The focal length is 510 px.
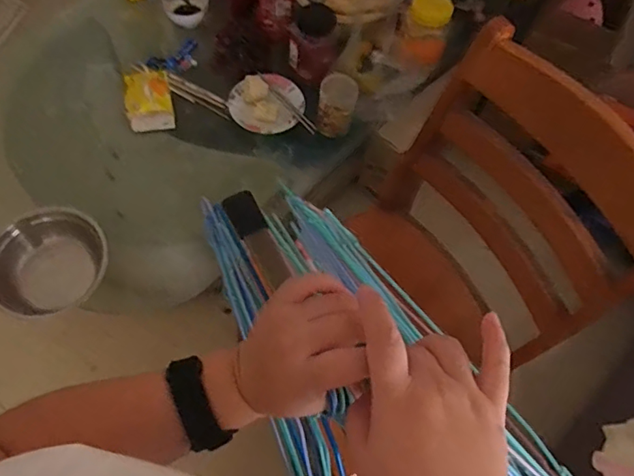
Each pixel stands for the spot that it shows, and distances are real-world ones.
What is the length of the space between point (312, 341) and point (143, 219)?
0.797m

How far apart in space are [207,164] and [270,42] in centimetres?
36.2

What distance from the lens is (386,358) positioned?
29.1 cm

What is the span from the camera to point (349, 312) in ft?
1.086

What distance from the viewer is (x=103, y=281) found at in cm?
99.4

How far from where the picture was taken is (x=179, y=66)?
4.274 feet

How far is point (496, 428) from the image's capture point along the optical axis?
0.288 m

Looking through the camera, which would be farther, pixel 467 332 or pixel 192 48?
pixel 192 48

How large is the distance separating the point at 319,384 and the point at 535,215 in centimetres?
59.2

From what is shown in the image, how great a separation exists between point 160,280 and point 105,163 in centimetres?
29.0

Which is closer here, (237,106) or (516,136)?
(516,136)

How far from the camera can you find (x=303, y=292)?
35.5 cm

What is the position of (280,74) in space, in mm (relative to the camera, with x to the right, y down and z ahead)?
(-91, -403, 1277)

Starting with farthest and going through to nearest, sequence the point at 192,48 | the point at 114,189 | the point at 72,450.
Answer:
the point at 192,48
the point at 114,189
the point at 72,450

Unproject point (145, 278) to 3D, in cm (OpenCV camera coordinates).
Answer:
(-35.5, 8.4, 103.8)

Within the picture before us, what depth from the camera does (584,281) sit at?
2.455 feet

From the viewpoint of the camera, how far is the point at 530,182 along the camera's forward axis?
0.791m

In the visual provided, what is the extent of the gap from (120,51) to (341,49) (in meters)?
0.559

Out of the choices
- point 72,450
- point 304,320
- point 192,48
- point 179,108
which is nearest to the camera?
point 72,450

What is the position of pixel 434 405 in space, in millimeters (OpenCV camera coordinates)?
(64, 93, 281)

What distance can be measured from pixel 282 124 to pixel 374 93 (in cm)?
22.3

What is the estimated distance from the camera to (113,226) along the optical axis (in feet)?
3.420

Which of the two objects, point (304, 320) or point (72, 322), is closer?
point (304, 320)
